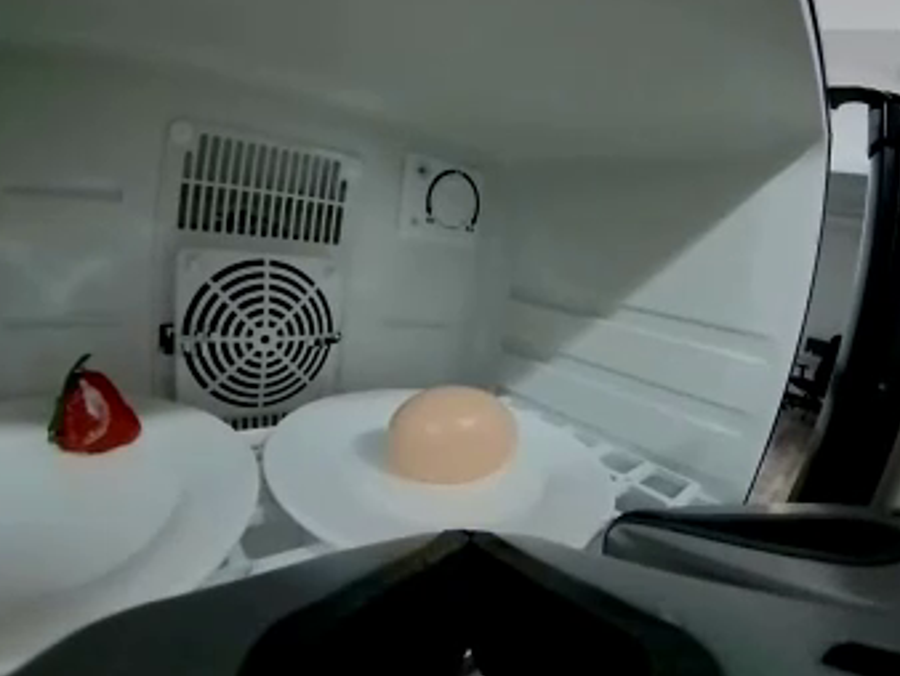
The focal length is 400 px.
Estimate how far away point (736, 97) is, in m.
0.133
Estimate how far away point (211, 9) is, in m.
0.103
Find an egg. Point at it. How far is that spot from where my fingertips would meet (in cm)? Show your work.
Where the fingertips would meet: at (495, 522), depth ≈ 11.0 cm
Egg: at (453, 435), depth ≈ 14.9 cm
Ahead = object depth − fingertip depth = 14.9 − 11.0 = 3.9 cm
Right of the fingertips ≈ -1.3 cm
Down from the fingertips ≈ -1.7 cm
Straight-line distance = √(ahead² + right² + down²) = √(3.9² + (-1.3)² + (-1.7)²) = 4.4 cm
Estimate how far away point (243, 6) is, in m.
0.104
